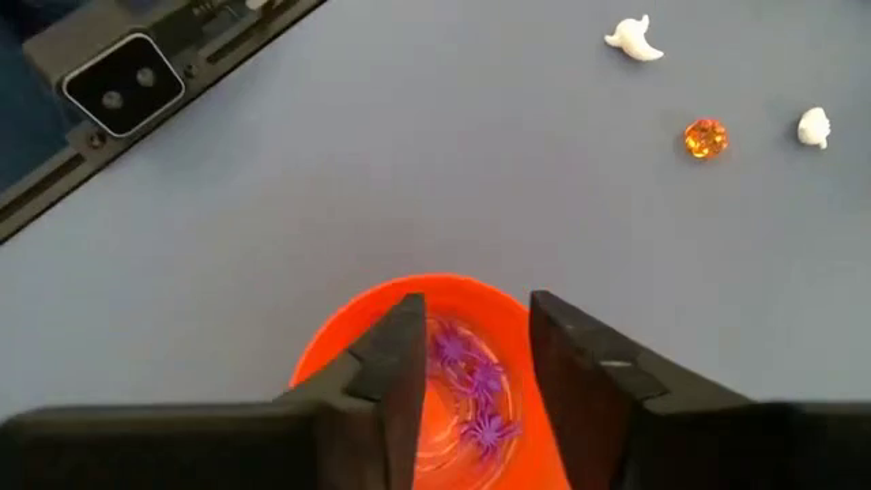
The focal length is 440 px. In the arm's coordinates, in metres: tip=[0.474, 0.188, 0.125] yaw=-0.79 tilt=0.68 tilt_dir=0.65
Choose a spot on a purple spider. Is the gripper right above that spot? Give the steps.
Purple spider: at (485, 429)
Spot straight below the gripper: (427, 355)
Offset right in the image: about 0.028 m
Offset up in the image: about -0.035 m
Image right, in the arm's axes = (cos(yaw), sin(yaw)) = (cos(-0.79), sin(-0.79)) = (0.704, -0.710)
Image up, in the arm's axes = (-sin(yaw), cos(yaw)) = (0.710, 0.704)
Move = offset right * image right + offset up * image up = 0.028 * (0.704, -0.710) + (-0.035) * (0.710, 0.704) = (-0.005, -0.045) m
Target = tip + move = (0.474, 0.188) + (-0.005, -0.045) = (0.469, 0.143) m
Length of the move = sqrt((-0.005)^2 + (-0.045)^2) = 0.045 m
Lined up (within 0.02 m)? 0.045 >= 0.02, so no
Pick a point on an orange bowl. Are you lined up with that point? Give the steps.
Orange bowl: at (464, 300)
Spot straight below the gripper: (427, 355)
Offset right in the image: about 0.014 m
Offset up in the image: about 0.023 m
Image right, in the arm's axes = (cos(yaw), sin(yaw)) = (cos(-0.79), sin(-0.79)) = (0.704, -0.710)
Image up, in the arm's axes = (-sin(yaw), cos(yaw)) = (0.710, 0.704)
Move = offset right * image right + offset up * image up = 0.014 * (0.704, -0.710) + 0.023 * (0.710, 0.704) = (0.026, 0.006) m
Target = tip + move = (0.474, 0.188) + (0.026, 0.006) = (0.500, 0.194) m
Length of the move = sqrt(0.026^2 + 0.006^2) = 0.027 m
Lined up (within 0.02 m)? 0.027 >= 0.02, so no
